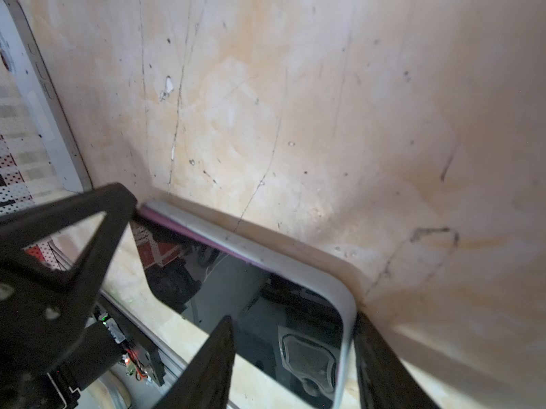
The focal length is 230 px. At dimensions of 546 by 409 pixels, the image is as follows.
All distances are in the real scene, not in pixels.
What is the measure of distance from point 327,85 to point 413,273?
0.064 metres

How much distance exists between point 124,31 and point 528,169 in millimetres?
170

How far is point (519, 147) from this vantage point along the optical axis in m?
0.048

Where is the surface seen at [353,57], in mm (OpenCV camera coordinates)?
(23, -39, 62)

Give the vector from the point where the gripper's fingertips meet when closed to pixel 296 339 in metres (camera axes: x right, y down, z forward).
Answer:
(0.004, 0.009, 0.010)

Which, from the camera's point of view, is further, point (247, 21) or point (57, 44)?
point (57, 44)

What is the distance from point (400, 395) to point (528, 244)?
48mm

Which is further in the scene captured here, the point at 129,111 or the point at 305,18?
the point at 129,111

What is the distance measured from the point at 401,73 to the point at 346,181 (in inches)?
1.28

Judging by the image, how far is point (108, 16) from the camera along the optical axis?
125 millimetres

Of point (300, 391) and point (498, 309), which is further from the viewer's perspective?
point (300, 391)

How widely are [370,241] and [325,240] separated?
0.059 feet

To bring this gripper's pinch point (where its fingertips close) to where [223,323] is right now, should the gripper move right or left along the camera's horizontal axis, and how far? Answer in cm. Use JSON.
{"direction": "left", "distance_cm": 2.5}

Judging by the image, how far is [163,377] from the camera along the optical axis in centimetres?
32.7

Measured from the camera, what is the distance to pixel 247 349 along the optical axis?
131mm

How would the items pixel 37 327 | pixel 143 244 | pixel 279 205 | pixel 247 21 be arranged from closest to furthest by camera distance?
pixel 247 21, pixel 279 205, pixel 37 327, pixel 143 244

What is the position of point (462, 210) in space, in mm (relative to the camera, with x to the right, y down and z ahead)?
(52, 2, 59)

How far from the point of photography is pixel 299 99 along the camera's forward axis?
7.6 cm

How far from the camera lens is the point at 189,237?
132mm

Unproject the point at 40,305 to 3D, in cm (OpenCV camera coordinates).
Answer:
(-11.1, 4.5, 12.1)

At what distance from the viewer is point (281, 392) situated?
0.508 ft

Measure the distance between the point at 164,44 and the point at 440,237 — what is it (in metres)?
0.132

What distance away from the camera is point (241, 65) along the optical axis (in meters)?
0.086

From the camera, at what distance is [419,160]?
6.1cm

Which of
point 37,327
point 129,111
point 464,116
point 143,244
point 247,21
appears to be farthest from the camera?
point 143,244

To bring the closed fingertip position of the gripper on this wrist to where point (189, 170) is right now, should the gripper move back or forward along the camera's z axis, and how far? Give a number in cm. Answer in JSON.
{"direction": "forward", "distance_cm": 3.3}

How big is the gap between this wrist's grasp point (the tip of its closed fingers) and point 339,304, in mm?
24
